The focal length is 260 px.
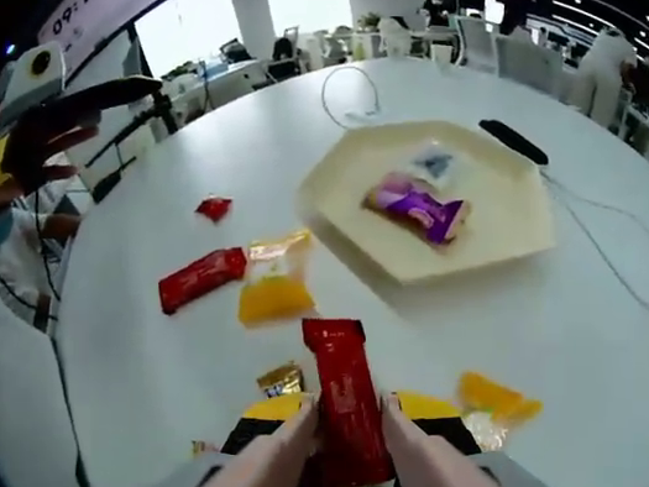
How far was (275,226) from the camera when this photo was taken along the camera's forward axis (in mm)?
230

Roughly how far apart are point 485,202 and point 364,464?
214mm

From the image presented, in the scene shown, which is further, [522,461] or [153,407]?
[153,407]

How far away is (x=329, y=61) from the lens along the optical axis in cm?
360.1

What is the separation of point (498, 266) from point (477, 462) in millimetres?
154

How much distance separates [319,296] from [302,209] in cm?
9.3

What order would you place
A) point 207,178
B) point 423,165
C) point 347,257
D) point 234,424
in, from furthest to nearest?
point 207,178 → point 423,165 → point 347,257 → point 234,424

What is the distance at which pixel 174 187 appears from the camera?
34.4 centimetres

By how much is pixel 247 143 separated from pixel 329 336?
337 mm

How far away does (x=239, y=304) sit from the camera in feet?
0.598

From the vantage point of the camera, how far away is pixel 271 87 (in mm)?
663

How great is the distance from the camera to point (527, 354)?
11.4 cm

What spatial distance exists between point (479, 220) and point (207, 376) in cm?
23.4

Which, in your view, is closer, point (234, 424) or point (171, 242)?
point (234, 424)

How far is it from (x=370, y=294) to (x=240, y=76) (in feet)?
7.458

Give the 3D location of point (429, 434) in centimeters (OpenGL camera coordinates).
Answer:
(3.1, -5.8, -5.9)

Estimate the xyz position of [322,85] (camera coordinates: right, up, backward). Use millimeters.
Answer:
(-15, 381, -549)

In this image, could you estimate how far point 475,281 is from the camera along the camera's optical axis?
156 mm

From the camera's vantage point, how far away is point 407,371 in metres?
0.129

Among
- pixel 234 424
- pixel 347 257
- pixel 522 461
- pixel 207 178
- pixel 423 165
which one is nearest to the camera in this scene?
pixel 522 461

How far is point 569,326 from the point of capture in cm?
11.4

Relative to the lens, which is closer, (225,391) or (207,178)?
(225,391)

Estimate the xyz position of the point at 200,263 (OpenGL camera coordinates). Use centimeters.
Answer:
(-10.4, -1.5, -20.2)
